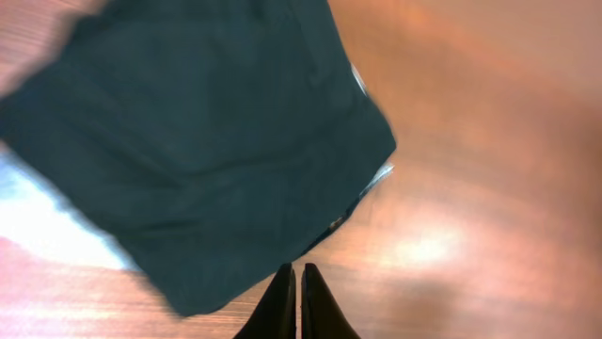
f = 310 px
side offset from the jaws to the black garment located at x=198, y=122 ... 10.4 centimetres left
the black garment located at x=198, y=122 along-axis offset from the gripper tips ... 22.6 centimetres
